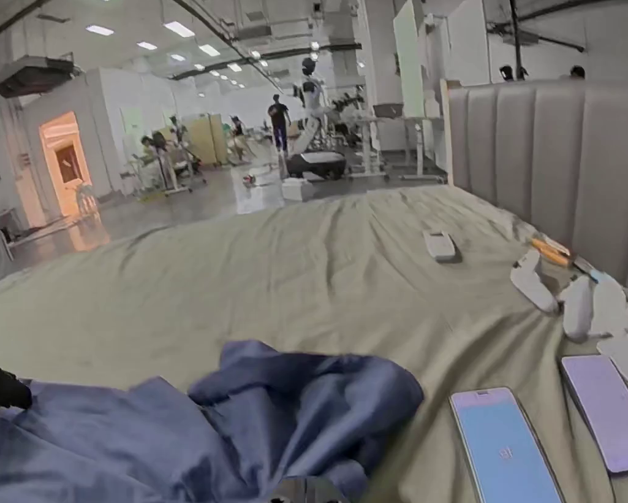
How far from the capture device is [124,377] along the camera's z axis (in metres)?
0.40

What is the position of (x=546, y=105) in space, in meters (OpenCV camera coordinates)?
(0.476, -0.334, 0.599)

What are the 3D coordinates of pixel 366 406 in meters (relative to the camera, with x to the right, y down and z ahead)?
(0.048, 0.134, 0.282)

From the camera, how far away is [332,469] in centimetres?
22.9

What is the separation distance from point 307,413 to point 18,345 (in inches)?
25.86

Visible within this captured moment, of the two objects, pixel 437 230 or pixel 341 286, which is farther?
pixel 437 230

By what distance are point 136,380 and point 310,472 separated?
291 millimetres

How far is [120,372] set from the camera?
0.42 meters

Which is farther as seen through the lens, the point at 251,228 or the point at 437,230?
the point at 251,228

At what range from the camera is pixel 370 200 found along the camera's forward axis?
107.3cm

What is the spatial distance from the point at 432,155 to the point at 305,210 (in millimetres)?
3826

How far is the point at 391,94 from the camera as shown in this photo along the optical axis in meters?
5.45

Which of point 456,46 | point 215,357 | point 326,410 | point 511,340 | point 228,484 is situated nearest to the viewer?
point 228,484

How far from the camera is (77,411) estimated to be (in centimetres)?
34.0

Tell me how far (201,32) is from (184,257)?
767.8 centimetres

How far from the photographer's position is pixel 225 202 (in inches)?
160.95

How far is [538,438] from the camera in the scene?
9.47 inches

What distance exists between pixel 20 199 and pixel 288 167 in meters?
5.82

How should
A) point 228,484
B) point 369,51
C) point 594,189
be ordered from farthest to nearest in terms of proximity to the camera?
point 369,51 > point 594,189 > point 228,484

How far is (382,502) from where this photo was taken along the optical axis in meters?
0.22

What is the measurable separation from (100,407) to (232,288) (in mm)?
316

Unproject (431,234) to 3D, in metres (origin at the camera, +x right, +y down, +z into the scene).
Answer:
(0.250, -0.043, 0.723)

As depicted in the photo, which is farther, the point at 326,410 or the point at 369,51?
the point at 369,51
